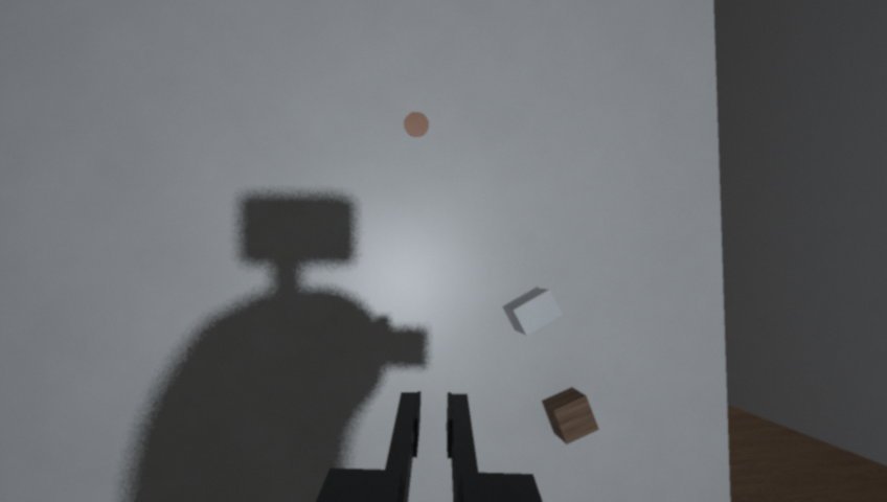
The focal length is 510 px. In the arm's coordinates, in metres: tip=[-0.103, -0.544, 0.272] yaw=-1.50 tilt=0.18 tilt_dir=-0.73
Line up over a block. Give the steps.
Block: pixel (532, 311)
Spot straight below the gripper: (396, 323)
Error right in the picture ≈ 0.097 m
Error up in the picture ≈ 0.014 m
Picture right, in the arm's axes = (cos(yaw), sin(yaw)) = (cos(-1.50), sin(-1.50)) = (0.071, -0.997)
Picture up, in the arm's axes = (-sin(yaw), cos(yaw)) = (0.997, 0.071)
Move = error right × picture right + error up × picture up = 0.097 × (0.071, -0.997) + 0.014 × (0.997, 0.071) = (0.021, -0.096) m
New position = tip + move = (-0.103, -0.544) + (0.021, -0.096) = (-0.082, -0.640) m
Distance to move = √(0.021² + (-0.096)²) = 0.098 m
Lined up before moving (within 0.02 m)? 0.098 ≥ 0.02, so no
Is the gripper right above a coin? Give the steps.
Coin: pixel (416, 123)
Spot straight below the gripper: (396, 323)
Error right in the picture ≈ 0.011 m
Error up in the picture ≈ 0.155 m
Picture right, in the arm's axes = (cos(yaw), sin(yaw)) = (cos(-1.50), sin(-1.50)) = (0.071, -0.997)
Picture up, in the arm's axes = (-sin(yaw), cos(yaw)) = (0.997, 0.071)
Move = error right × picture right + error up × picture up = 0.011 × (0.071, -0.997) + 0.155 × (0.997, 0.071) = (0.155, 0.000) m
New position = tip + move = (-0.103, -0.544) + (0.155, 0.000) = (0.052, -0.544) m
Distance to move = √(0.155² + 0.000²) = 0.155 m
Lined up (within 0.02 m)? 0.155 ≥ 0.02, so no
